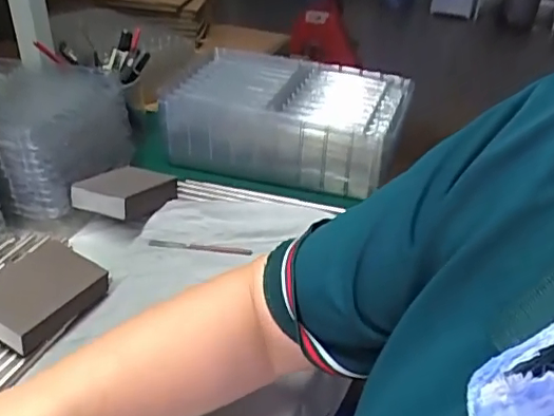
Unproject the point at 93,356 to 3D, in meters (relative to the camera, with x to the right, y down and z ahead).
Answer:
(-0.105, 0.085, 0.337)

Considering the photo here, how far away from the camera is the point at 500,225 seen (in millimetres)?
237

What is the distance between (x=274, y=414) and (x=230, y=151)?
35.5 cm

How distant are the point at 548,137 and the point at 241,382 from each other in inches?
9.28

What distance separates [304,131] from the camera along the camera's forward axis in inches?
25.29

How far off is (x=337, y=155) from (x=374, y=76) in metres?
0.137

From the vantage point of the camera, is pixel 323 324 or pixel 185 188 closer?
pixel 323 324

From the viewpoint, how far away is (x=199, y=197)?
2.167 ft

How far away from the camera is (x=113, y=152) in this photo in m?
0.698

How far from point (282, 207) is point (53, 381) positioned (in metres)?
0.360

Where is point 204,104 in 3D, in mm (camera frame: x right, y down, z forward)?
(-85, -122, 693)

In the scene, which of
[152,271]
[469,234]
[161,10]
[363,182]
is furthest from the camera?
[161,10]

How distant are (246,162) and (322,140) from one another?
105 millimetres

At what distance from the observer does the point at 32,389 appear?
31.0cm

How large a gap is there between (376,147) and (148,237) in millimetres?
259

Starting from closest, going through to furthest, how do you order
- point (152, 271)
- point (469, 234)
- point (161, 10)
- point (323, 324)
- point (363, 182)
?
point (469, 234)
point (323, 324)
point (152, 271)
point (363, 182)
point (161, 10)

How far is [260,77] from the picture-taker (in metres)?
0.730

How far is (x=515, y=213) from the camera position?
233 mm

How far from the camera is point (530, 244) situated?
22.7 centimetres

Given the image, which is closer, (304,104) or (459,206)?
(459,206)

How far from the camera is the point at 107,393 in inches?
12.72

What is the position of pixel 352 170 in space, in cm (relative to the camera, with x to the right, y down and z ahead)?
(8.3, -4.1, 64.8)

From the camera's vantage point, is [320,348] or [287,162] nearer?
[320,348]
